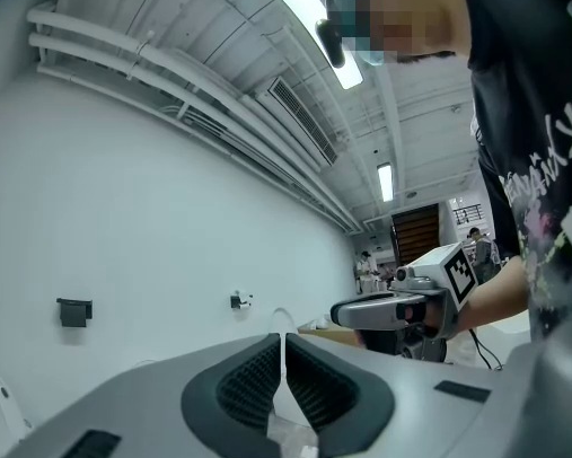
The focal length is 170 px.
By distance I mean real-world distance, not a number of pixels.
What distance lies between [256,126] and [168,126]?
78.8cm

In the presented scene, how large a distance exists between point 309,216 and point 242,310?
2086 millimetres

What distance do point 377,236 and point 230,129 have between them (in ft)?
15.611

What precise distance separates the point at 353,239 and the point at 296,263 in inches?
129.22

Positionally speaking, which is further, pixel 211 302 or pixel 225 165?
pixel 225 165

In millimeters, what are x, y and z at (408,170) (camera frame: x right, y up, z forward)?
(2137, 1057, 2595)

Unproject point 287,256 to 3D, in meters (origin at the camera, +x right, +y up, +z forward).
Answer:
(0.015, -0.344, 2.092)

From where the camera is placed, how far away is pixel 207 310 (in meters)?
1.073

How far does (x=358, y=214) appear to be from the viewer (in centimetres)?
406.0

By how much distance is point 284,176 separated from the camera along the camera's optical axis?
2300 millimetres

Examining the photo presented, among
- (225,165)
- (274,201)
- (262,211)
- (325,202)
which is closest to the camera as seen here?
(225,165)

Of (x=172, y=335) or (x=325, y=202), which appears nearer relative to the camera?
(x=172, y=335)

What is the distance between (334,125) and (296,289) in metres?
2.064

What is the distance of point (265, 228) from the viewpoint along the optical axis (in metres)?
1.918

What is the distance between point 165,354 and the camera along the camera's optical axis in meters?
0.730

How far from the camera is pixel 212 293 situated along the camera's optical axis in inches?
45.65

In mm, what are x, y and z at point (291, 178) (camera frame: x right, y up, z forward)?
(81, 708, 2373)

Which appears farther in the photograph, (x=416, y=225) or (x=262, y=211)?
(x=416, y=225)

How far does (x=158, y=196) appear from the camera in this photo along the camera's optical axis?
1036 millimetres

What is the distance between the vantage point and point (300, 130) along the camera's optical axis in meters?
1.675

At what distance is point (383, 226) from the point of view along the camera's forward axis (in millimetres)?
4645

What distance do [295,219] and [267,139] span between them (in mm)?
1236

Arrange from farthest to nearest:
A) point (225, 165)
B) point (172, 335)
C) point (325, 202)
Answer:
point (325, 202) > point (225, 165) > point (172, 335)
